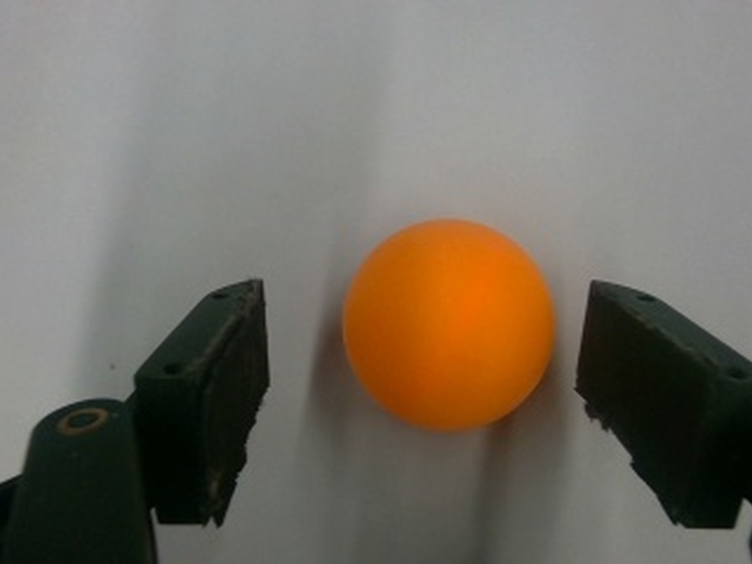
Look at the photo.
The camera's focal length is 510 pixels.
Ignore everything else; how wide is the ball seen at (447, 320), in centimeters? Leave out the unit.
3.8
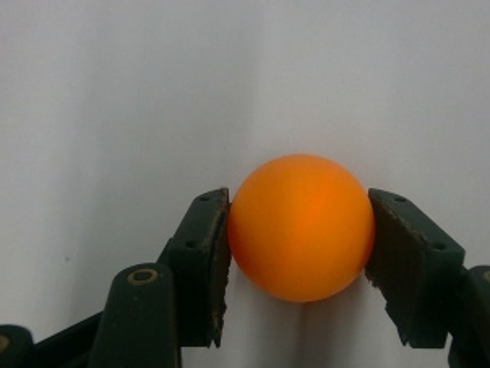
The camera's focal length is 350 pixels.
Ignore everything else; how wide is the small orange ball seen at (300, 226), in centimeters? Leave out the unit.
3.3
